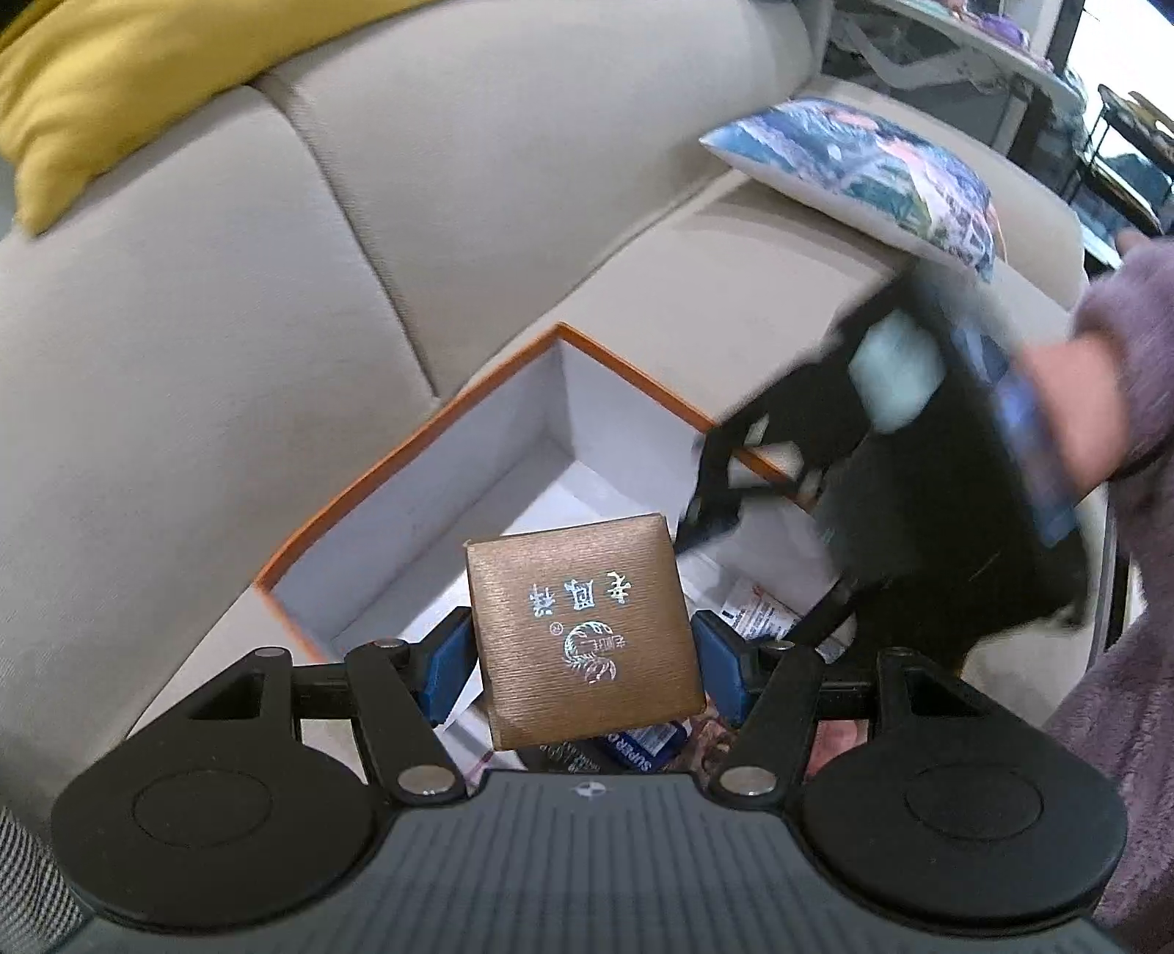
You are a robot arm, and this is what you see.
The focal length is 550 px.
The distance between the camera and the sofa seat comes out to 47.6 cm.
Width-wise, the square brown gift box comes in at 5.3 cm.
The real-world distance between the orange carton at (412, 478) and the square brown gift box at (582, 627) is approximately 16.5 cm.
